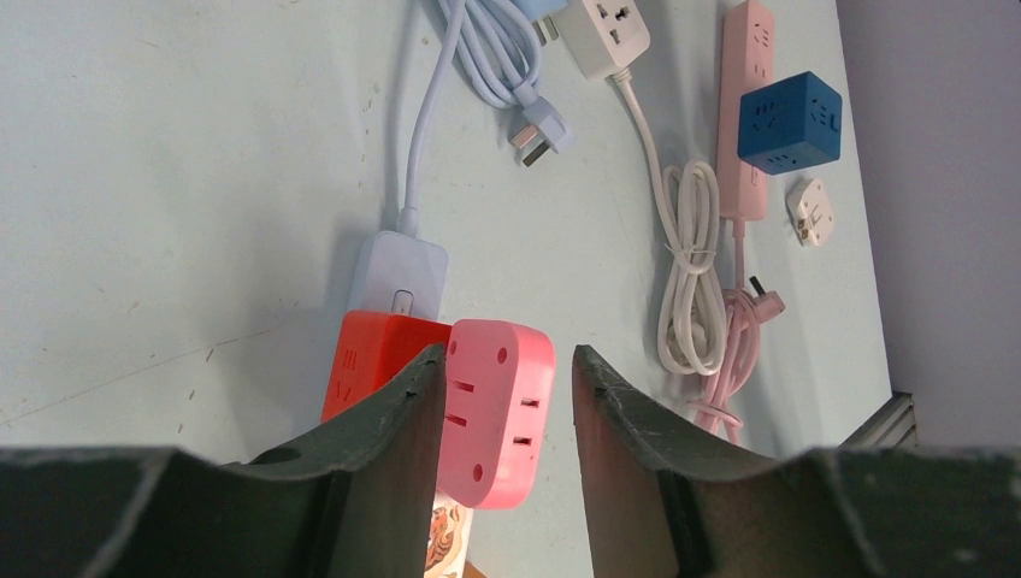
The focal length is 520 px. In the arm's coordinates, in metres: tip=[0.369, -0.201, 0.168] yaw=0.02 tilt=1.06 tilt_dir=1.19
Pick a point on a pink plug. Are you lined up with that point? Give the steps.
Pink plug: at (501, 360)
Spot straight below the gripper: (346, 341)
Offset right in the image ≈ 0.017 m
Offset up in the image ≈ -0.003 m
Image right, in the arm's axes = (cos(yaw), sin(yaw)) = (cos(0.02), sin(0.02)) = (1.000, 0.020)
Image up, in the arm's axes = (-sin(yaw), cos(yaw)) = (-0.020, 1.000)
Move = offset right · image right + offset up · image up = 0.017 · (1.000, 0.020) + (-0.003) · (-0.020, 1.000) = (0.017, -0.003) m
Target = tip + move = (0.369, -0.201) + (0.017, -0.003) = (0.386, -0.204) m
Distance to move = √(0.017² + (-0.003)²) = 0.017 m
Lined up (within 0.02 m)? 0.017 < 0.02, so yes
